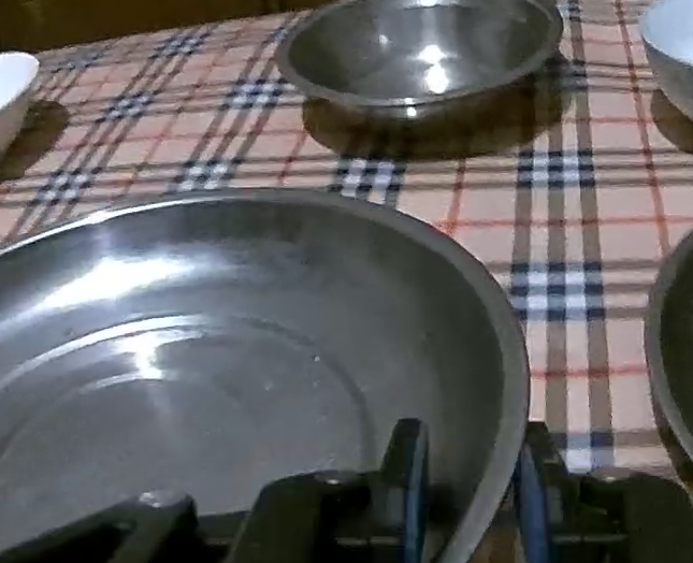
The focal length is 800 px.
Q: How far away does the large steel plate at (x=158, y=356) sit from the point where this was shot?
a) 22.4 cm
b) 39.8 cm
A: a
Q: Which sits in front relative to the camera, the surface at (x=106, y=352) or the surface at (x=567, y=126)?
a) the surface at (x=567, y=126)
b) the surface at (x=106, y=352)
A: b
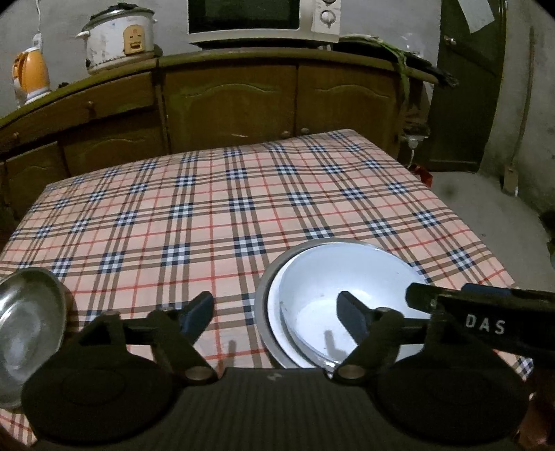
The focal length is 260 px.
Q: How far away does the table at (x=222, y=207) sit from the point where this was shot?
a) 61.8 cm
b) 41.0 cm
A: b
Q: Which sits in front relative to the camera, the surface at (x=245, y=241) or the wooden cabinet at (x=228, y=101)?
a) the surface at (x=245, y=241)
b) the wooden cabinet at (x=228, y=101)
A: a
